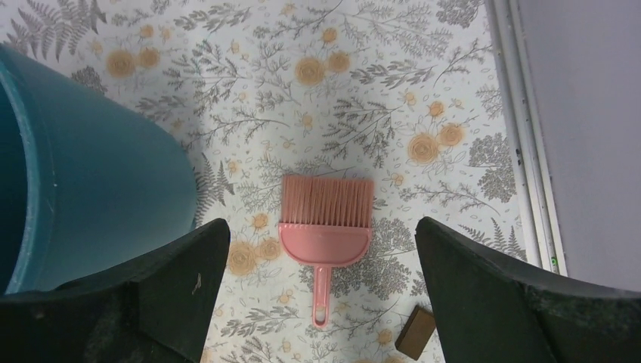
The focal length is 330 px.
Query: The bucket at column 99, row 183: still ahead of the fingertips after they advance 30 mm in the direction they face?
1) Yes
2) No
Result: 1) Yes
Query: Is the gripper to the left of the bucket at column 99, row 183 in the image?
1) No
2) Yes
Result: 1) No
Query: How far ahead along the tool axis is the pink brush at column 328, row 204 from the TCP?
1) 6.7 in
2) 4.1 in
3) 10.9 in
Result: 1) 6.7 in
